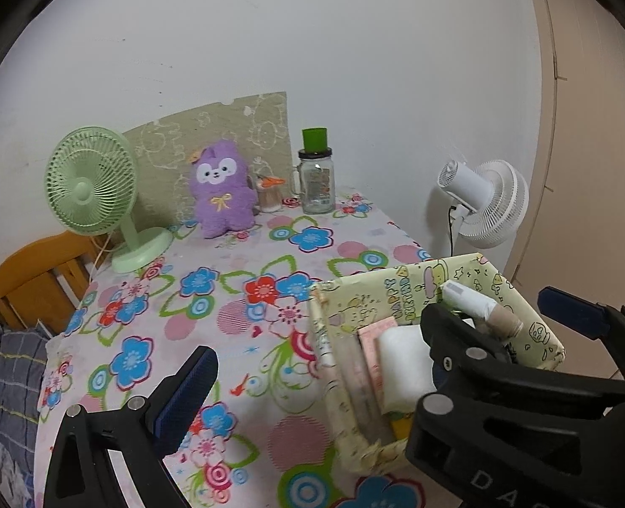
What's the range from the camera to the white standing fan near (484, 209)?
0.624 meters
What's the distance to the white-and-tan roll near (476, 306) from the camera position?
0.206 meters
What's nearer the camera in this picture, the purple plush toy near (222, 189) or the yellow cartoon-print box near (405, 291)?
the yellow cartoon-print box
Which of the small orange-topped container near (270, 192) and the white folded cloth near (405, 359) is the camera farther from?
the small orange-topped container
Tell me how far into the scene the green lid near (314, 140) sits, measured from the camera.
0.501 meters
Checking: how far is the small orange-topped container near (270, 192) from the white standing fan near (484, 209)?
0.593 meters
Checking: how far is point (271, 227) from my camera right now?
0.547 meters
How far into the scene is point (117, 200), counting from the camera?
0.372 meters
